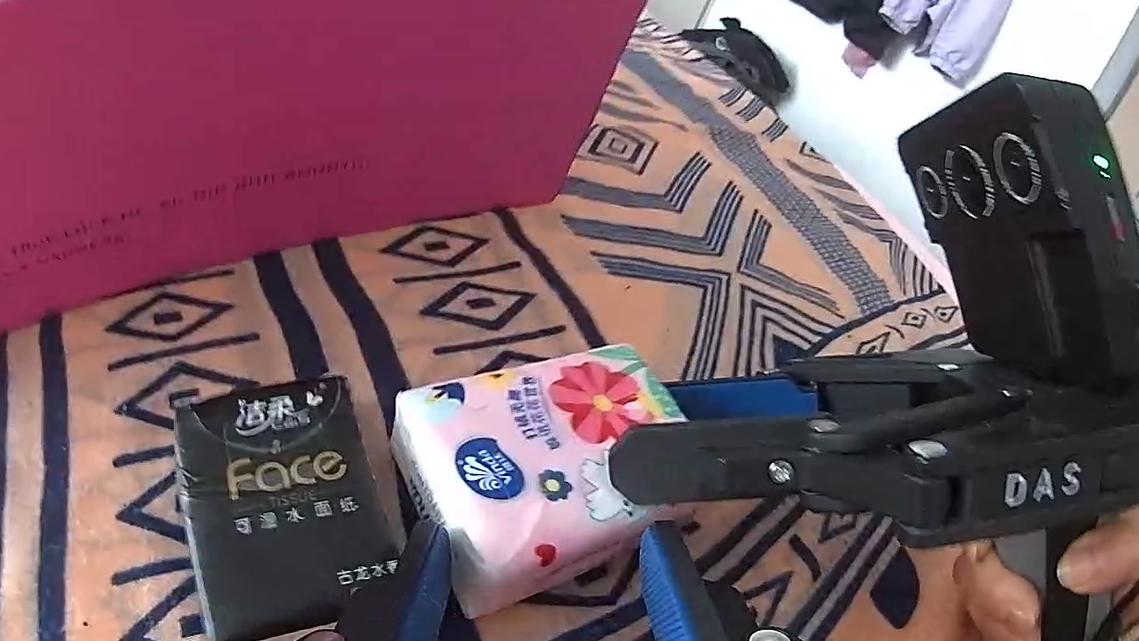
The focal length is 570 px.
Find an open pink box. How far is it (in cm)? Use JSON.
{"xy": [203, 108], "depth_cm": 11.8}
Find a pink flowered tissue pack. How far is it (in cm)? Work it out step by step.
Location: (534, 470)
Edge pixels: (512, 367), (591, 568)
Apparent size = √((591 − 512)² + (568 − 367)²) = 216 px
True size ≈ 5.0 cm
Depth = focal length × true size ÷ apparent size = 570 × 5.0 ÷ 216 = 13.2 cm
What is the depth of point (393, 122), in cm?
16.1
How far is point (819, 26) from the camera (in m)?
1.238
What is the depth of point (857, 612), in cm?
16.1
